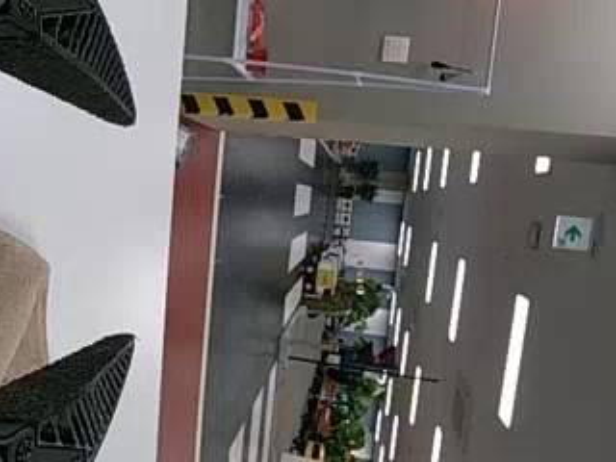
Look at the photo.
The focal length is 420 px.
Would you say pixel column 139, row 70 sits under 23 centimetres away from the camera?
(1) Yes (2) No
2
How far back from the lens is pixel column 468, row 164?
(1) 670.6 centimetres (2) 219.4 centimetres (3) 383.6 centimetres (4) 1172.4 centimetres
1
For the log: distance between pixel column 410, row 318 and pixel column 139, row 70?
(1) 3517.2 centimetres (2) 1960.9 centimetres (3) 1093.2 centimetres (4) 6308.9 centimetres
3
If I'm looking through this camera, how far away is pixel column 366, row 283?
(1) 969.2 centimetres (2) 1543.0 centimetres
1
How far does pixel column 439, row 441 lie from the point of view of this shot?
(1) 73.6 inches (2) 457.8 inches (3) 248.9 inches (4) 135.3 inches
3
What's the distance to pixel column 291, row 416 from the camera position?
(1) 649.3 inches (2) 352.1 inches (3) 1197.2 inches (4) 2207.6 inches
2
